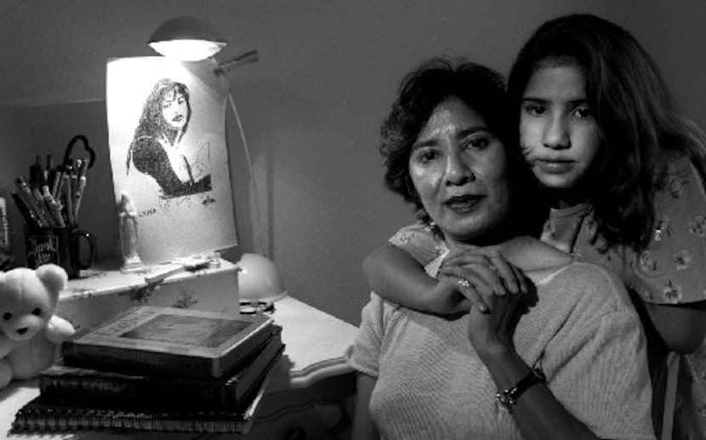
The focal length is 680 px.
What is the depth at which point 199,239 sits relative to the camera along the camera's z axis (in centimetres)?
142

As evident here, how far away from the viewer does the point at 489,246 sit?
0.99 meters

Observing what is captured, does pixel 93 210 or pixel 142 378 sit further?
pixel 93 210

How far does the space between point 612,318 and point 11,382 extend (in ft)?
2.97

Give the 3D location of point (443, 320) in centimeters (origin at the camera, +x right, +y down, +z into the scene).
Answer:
(13, 15, 100)

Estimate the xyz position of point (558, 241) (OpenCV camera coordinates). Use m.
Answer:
(0.33, 0.03, 1.09)

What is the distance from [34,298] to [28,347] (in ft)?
0.30

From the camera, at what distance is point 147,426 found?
899 mm

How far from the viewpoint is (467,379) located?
94cm

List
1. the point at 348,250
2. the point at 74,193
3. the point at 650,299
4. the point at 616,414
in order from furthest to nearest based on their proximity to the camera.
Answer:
1. the point at 348,250
2. the point at 74,193
3. the point at 650,299
4. the point at 616,414

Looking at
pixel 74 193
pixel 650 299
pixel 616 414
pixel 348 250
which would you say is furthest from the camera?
pixel 348 250

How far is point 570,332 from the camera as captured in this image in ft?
2.83

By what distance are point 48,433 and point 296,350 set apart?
441 mm

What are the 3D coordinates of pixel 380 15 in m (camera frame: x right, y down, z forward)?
(0.07, -0.54, 1.78)

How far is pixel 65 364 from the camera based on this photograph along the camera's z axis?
962mm

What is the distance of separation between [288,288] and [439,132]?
898mm

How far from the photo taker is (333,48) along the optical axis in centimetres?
171

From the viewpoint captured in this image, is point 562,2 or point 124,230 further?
point 562,2

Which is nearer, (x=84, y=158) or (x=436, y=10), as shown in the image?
(x=84, y=158)

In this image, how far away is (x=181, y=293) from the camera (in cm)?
125

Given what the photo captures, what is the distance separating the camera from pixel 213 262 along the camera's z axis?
1.33m

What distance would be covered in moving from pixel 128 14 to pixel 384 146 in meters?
0.72

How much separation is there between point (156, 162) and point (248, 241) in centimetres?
39
